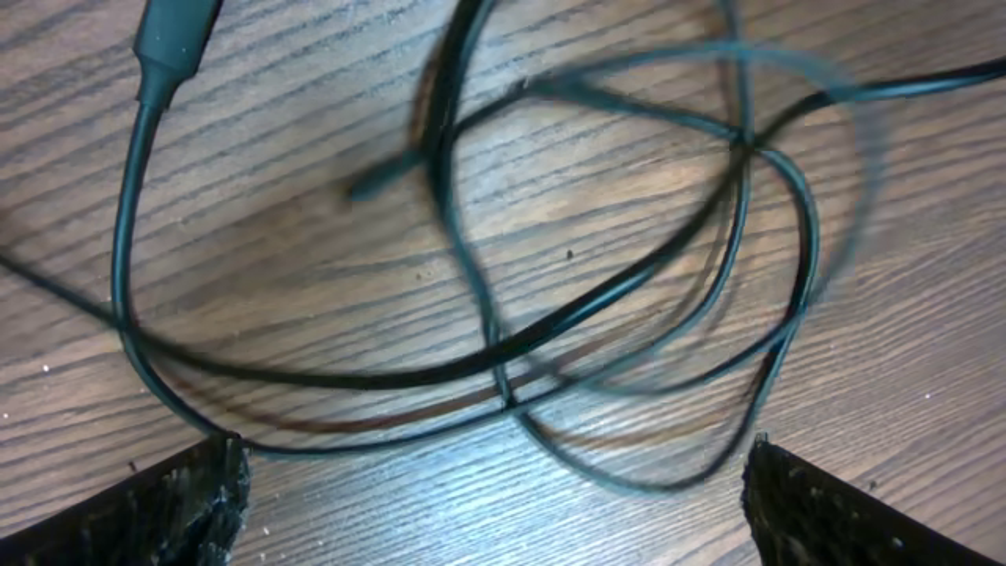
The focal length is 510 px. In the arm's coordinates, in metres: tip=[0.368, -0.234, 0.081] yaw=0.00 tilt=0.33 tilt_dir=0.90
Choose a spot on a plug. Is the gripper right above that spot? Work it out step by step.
Plug: at (176, 24)
Going straight down, the gripper lands at: (449, 329)
Offset right in the picture ≈ -0.074 m
Offset up in the picture ≈ 0.092 m
Picture right, in the arm's axes = (cos(yaw), sin(yaw)) = (cos(0.00), sin(0.00)) = (1.000, 0.000)
Picture up, in the arm's axes = (-sin(yaw), cos(yaw)) = (0.000, 1.000)
Move = offset right * picture right + offset up * picture up = -0.074 * (1.000, 0.000) + 0.092 * (0.000, 1.000) = (-0.074, 0.092) m
Goal = tip + move = (0.368, -0.234) + (-0.074, 0.092) = (0.294, -0.142) m
Distance to move = sqrt((-0.074)^2 + 0.092^2) = 0.118 m
Lined up (within 0.02 m)? 0.118 >= 0.02, so no
